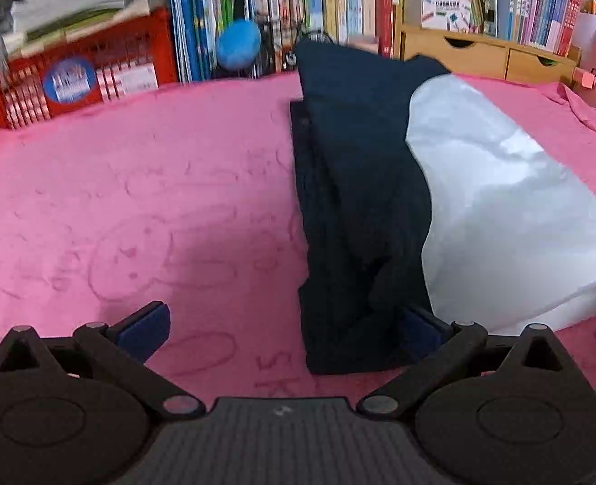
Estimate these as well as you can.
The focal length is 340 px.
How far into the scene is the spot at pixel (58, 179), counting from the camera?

~0.269 metres

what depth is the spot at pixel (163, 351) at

~0.146 metres

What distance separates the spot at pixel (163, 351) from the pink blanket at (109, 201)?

~0.150 metres

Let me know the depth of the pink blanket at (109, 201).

~0.237 metres

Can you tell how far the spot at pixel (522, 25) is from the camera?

~0.460 metres

